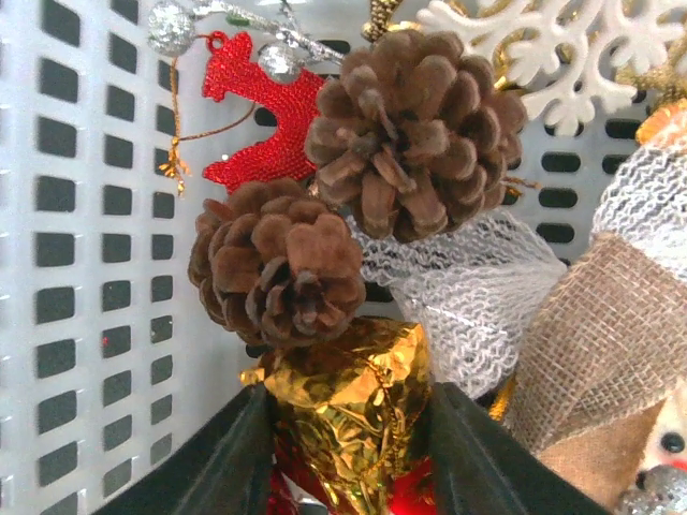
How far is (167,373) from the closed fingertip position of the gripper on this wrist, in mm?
49

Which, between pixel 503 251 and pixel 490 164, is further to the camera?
pixel 503 251

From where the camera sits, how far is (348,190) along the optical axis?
0.274ft

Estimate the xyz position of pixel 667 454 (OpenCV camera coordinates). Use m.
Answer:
(0.079, 0.047, 0.100)

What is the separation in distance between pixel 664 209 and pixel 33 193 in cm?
13.0

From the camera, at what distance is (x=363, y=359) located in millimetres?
81

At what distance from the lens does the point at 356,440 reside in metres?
0.08

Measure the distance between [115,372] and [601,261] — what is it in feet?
0.36

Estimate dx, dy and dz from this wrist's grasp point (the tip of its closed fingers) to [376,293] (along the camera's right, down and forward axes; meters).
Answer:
(0.008, -0.024, 0.022)

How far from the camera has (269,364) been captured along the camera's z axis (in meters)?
0.09

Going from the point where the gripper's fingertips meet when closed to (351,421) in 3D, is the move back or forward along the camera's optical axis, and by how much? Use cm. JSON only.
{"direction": "back", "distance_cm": 1.8}

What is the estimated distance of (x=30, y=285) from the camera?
74 mm

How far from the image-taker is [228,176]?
112mm

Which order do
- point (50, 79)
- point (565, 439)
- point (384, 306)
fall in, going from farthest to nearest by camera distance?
point (384, 306) > point (565, 439) > point (50, 79)

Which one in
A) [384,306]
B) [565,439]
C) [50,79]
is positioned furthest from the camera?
[384,306]

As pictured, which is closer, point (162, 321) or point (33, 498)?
point (33, 498)

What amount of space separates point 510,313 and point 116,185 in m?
0.09

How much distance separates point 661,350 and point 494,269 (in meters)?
0.04

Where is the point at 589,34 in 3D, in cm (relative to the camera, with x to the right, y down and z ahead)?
(5.6, -5.0, 9.2)

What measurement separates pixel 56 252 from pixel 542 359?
0.10m

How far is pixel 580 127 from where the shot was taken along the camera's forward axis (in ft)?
0.37

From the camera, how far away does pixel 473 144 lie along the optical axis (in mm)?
78

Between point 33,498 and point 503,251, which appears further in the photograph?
point 503,251

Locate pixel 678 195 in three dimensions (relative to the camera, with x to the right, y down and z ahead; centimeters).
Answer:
(7.7, -1.4, 9.5)

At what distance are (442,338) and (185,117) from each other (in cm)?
8.4

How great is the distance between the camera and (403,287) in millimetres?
103

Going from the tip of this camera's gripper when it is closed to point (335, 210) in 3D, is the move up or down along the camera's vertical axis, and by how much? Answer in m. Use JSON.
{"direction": "up", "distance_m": 0.044}
